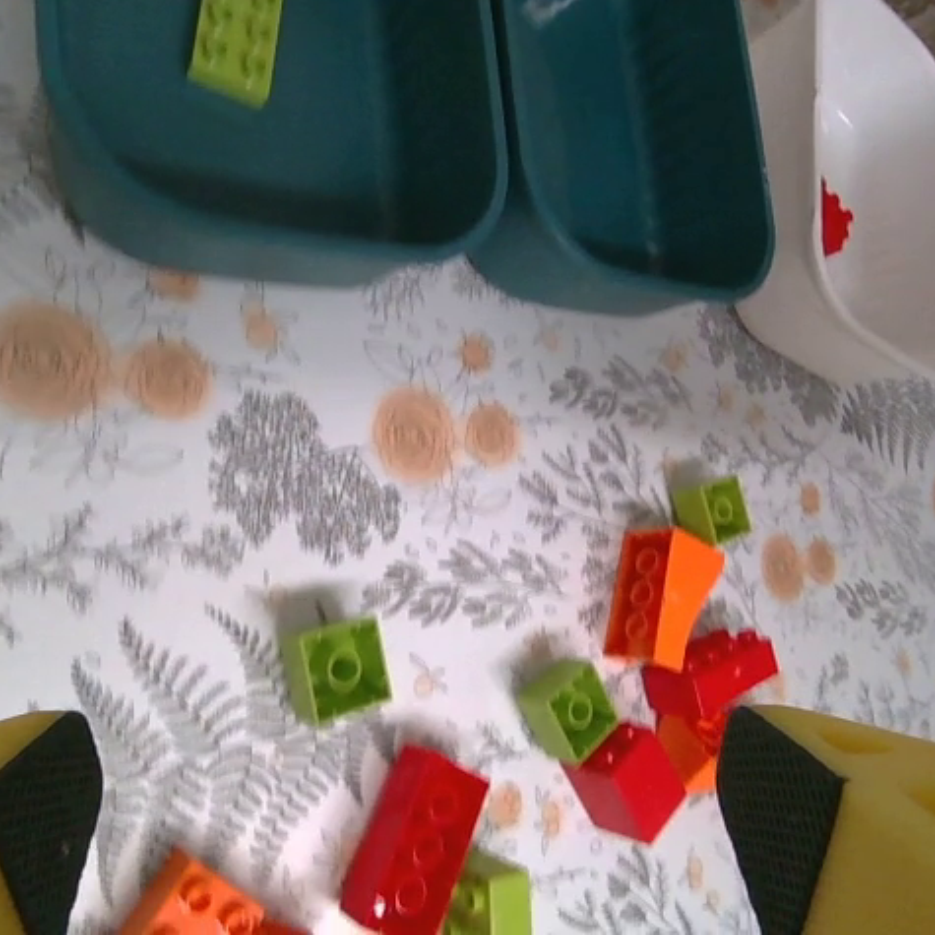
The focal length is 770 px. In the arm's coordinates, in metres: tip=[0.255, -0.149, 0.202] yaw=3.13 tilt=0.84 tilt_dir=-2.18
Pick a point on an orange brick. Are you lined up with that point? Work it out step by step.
Orange brick: at (186, 900)
Where the gripper would land if lowered vertically: (97, 675)
Gap right in the image ≈ 0.026 m
Gap up in the image ≈ -0.067 m
Image right, in the arm's axes = (cos(yaw), sin(yaw)) = (cos(3.13), sin(3.13)) = (-1.000, 0.012)
Image up, in the arm's axes = (-sin(yaw), cos(yaw)) = (-0.012, -1.000)
Move = gap right · image right + gap up · image up = 0.026 · (-1.000, 0.012) + (-0.067) · (-0.012, -1.000) = (-0.025, 0.067) m
Goal = tip + move = (0.255, -0.149) + (-0.025, 0.067) = (0.230, -0.082) m
Length of the move = √((-0.025)² + 0.067²) = 0.072 m
Lined up (within 0.02 m)? 0.072 ≥ 0.02, so no
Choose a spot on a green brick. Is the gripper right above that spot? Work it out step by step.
Green brick: at (567, 707)
Where the gripper would land if lowered vertically: (97, 675)
Gap right in the image ≈ 0.185 m
Gap up in the image ≈ -0.020 m
Image right, in the arm's axes = (cos(yaw), sin(yaw)) = (cos(3.13), sin(3.13)) = (-1.000, 0.012)
Image up, in the arm's axes = (-sin(yaw), cos(yaw)) = (-0.012, -1.000)
Move = gap right · image right + gap up · image up = 0.185 · (-1.000, 0.012) + (-0.020) · (-0.012, -1.000) = (-0.185, 0.022) m
Goal = tip + move = (0.255, -0.149) + (-0.185, 0.022) = (0.070, -0.127) m
Length of the move = √((-0.185)² + 0.022²) = 0.186 m
Lined up (within 0.02 m)? 0.186 ≥ 0.02, so no
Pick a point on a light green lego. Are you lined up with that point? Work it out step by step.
Light green lego: at (239, 20)
Where the gripper would land if lowered vertically: (97, 675)
Gap right in the image ≈ 0.033 m
Gap up in the image ≈ 0.250 m
Image right, in the arm's axes = (cos(yaw), sin(yaw)) = (cos(3.13), sin(3.13)) = (-1.000, 0.012)
Image up, in the arm's axes = (-sin(yaw), cos(yaw)) = (-0.012, -1.000)
Move = gap right · image right + gap up · image up = 0.033 · (-1.000, 0.012) + 0.250 · (-0.012, -1.000) = (-0.036, -0.250) m
Goal = tip + move = (0.255, -0.149) + (-0.036, -0.250) = (0.219, -0.399) m
Length of the move = √((-0.036)² + (-0.250)²) = 0.253 m
Lined up (within 0.02 m)? 0.253 ≥ 0.02, so no
